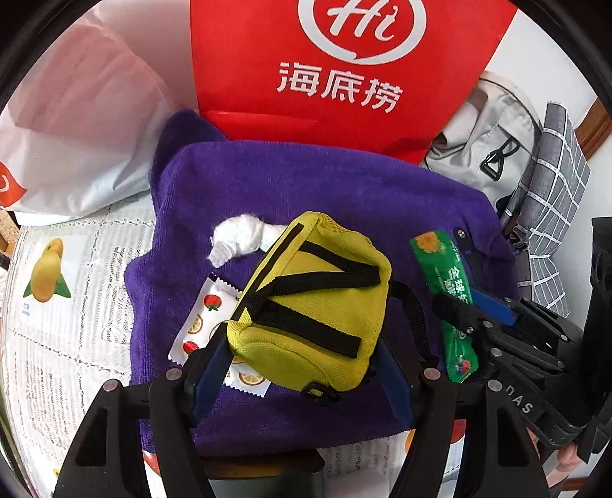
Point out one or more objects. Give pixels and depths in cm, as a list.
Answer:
- red paper bag [344, 77]: 12.9 cm
- white wad [241, 238]: 15.1 cm
- yellow pouch [312, 318]: 10.5 cm
- fruit-print sachet [199, 326]: 12.8 cm

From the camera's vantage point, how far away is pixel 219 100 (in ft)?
0.478

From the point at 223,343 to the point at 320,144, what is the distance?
178 mm

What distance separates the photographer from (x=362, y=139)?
0.185 meters

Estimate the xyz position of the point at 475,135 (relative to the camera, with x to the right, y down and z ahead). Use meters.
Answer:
(0.195, -0.148, 0.181)

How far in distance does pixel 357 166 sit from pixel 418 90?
8.9 centimetres

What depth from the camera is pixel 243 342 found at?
0.319ft

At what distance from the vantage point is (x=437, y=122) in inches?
6.28

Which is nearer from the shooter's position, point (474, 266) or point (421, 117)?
point (421, 117)

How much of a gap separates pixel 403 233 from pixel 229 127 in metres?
0.183

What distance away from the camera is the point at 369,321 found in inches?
4.12

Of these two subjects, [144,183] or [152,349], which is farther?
[144,183]

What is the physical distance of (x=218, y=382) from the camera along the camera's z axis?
8.6 centimetres

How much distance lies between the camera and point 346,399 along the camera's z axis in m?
0.130

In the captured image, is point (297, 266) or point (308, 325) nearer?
point (308, 325)

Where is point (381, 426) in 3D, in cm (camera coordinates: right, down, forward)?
(4.8, 9.6, 11.1)

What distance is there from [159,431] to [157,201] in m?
0.159

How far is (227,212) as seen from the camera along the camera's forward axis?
0.162 metres
